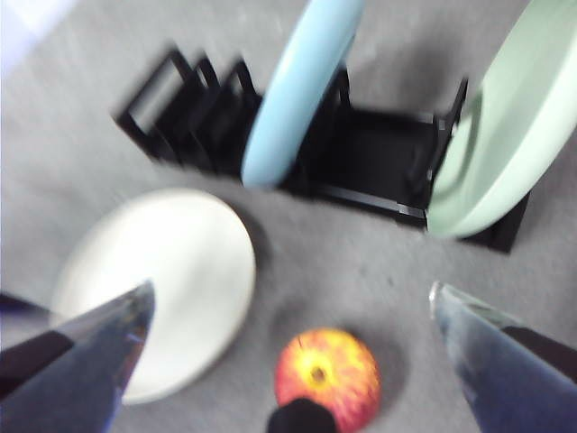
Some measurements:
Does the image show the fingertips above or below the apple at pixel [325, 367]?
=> above
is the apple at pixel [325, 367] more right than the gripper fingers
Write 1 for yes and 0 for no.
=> 1
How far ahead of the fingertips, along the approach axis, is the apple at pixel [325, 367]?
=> approx. 9.4 centimetres
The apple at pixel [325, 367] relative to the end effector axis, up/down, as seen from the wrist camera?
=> down 11.4 centimetres
